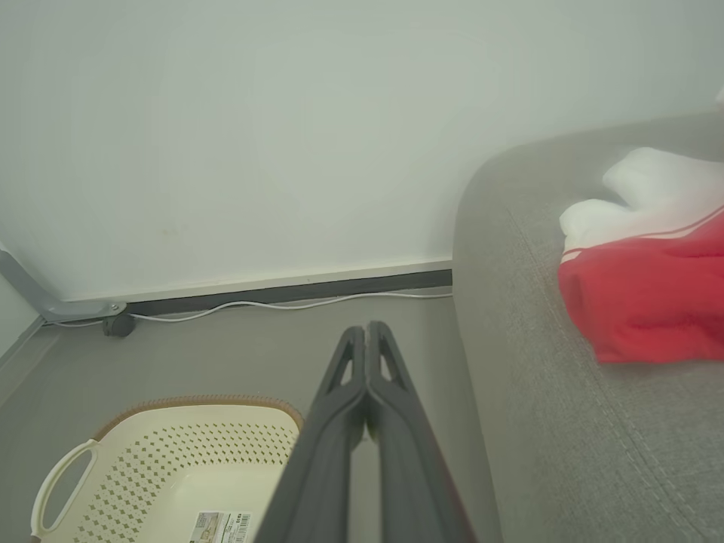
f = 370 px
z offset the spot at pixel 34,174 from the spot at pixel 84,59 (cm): 11.9
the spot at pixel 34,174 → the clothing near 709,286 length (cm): 97.6
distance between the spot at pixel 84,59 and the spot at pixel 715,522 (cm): 85.5
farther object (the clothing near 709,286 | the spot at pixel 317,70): spot at pixel 317,70
